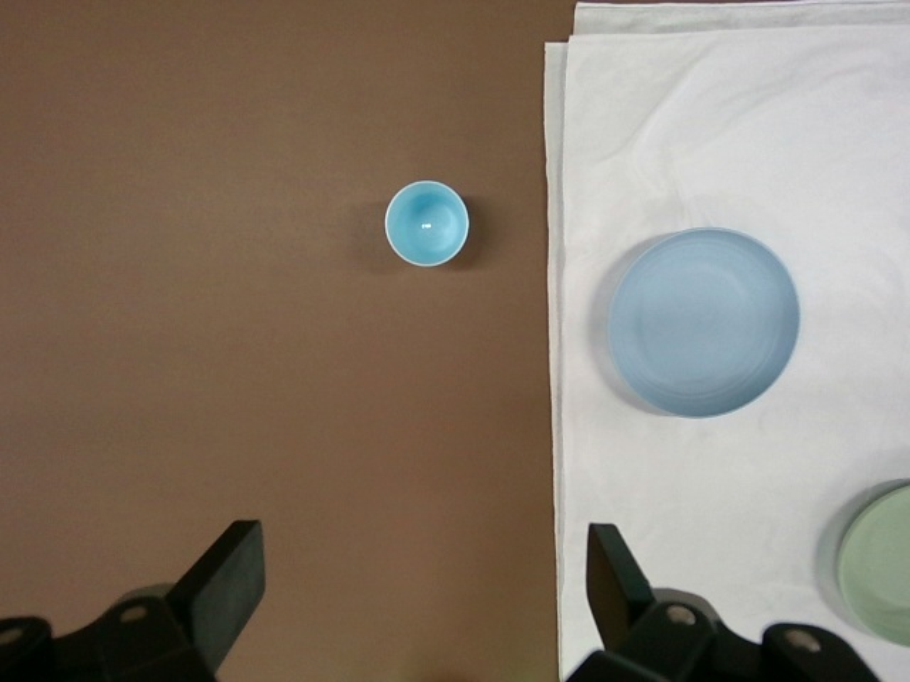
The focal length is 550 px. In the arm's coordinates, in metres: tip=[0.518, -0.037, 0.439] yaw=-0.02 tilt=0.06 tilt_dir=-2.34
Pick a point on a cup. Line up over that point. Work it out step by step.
Cup: pixel (427, 225)
Going straight down, the gripper lands at: (465, 352)
Error right in the image ≈ -0.037 m
Error up in the image ≈ 0.135 m
Image right, in the arm's axes = (cos(yaw), sin(yaw)) = (cos(-0.02), sin(-0.02)) = (1.000, -0.020)
Image up, in the arm's axes = (-sin(yaw), cos(yaw)) = (0.020, 1.000)
Move = error right · image right + error up · image up = -0.037 · (1.000, -0.020) + 0.135 · (0.020, 1.000) = (-0.034, 0.136) m
New position = tip + move = (0.518, -0.037) + (-0.034, 0.136) = (0.484, 0.099) m
Distance to move = √((-0.034)² + 0.136²) = 0.140 m
Lined up before the move (within 0.02 m)? 0.140 ≥ 0.02, so no
